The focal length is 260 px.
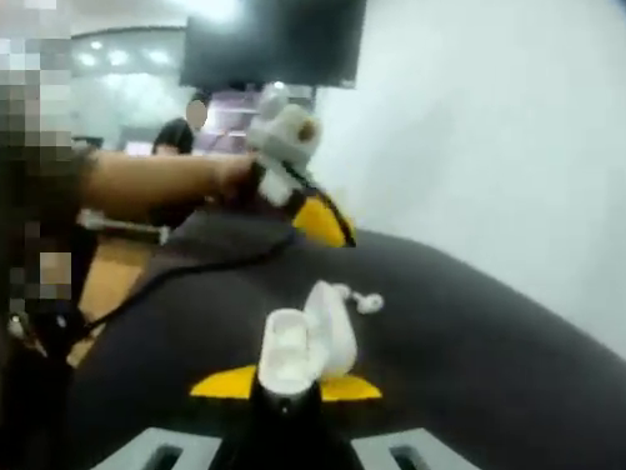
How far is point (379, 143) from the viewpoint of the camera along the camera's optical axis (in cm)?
117.2

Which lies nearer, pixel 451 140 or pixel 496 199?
pixel 496 199

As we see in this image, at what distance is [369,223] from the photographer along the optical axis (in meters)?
1.201

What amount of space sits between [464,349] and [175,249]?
0.308 meters

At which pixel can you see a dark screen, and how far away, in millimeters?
[274,35], 627 millimeters

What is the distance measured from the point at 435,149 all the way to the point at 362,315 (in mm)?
810

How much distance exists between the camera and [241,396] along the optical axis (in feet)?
0.244

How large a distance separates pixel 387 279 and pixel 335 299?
0.252 m

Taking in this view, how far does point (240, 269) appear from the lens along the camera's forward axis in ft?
0.846

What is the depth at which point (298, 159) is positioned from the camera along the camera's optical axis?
0.308 metres

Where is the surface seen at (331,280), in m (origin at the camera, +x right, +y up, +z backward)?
(0.021, -0.050, -0.287)

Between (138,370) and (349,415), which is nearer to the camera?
(349,415)

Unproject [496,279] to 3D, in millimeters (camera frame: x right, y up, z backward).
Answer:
(469, -102, -546)

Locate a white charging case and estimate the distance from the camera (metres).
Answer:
[305, 340], 0.103 metres

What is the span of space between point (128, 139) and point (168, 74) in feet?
2.707

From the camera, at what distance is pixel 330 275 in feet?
0.988

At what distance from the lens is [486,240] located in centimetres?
60.2

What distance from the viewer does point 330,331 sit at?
0.304ft

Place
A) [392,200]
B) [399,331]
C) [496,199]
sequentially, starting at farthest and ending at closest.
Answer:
[392,200], [496,199], [399,331]
